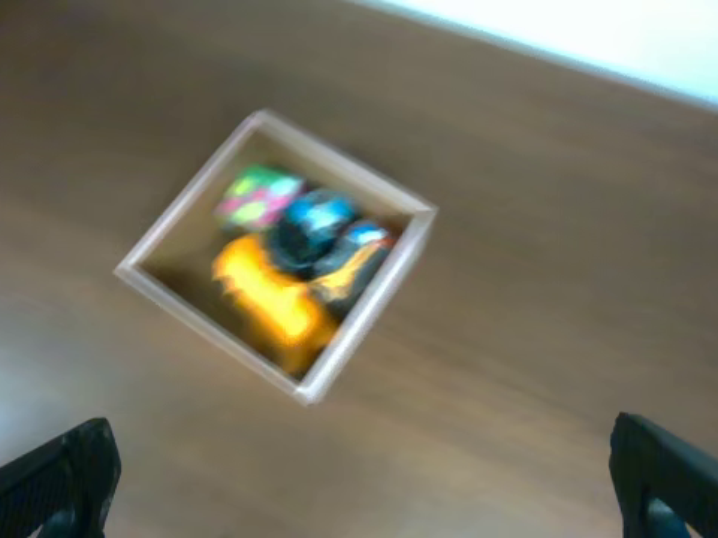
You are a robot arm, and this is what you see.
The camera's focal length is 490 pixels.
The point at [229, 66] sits 0.589m from the camera.
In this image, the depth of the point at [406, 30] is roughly 0.607m.
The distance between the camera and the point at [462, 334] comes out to 0.481m.
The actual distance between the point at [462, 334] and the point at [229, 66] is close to 0.421m.
